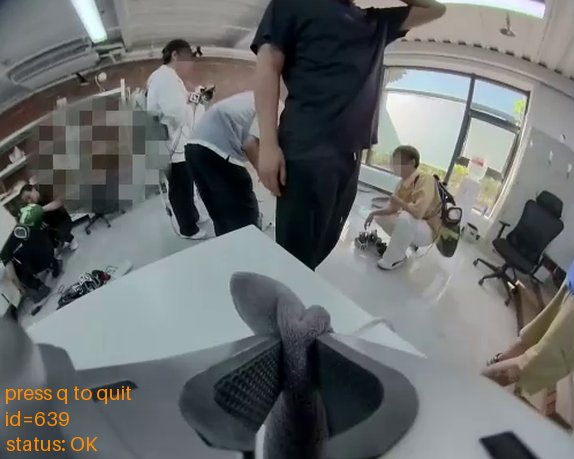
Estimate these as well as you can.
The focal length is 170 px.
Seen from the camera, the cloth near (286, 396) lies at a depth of 0.083 m.
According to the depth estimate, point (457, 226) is 1.065 m from the camera.
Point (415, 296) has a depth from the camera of 1.120 m.
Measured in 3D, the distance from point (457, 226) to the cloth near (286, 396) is 1.706 m.
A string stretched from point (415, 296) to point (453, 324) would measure 0.379 m.
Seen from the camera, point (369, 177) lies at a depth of 3.192 m.
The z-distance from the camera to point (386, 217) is 1.480 m.
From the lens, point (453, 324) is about 0.858 m away.
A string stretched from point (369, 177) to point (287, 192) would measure 3.234 m.
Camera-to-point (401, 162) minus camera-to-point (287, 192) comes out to 0.661 m.
